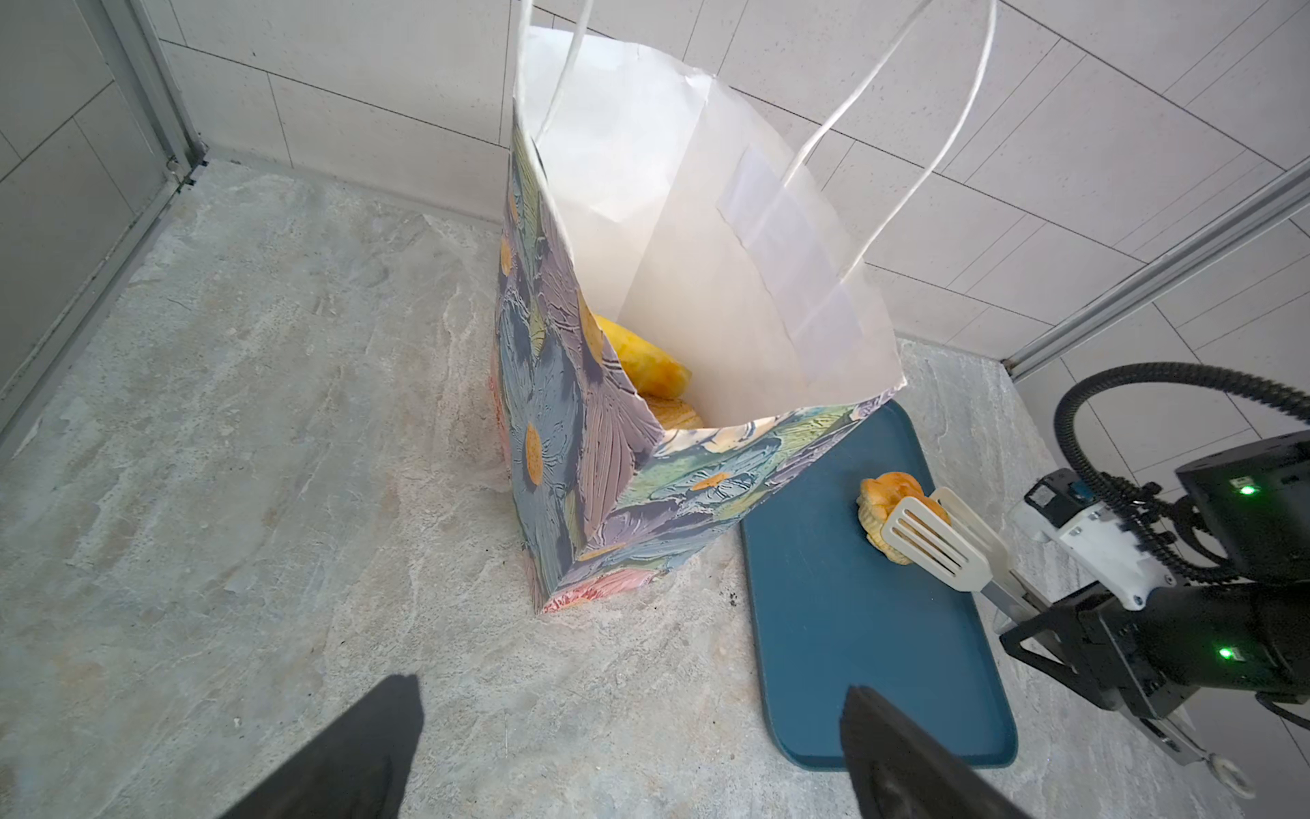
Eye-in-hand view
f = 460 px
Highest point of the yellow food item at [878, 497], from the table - 5 cm
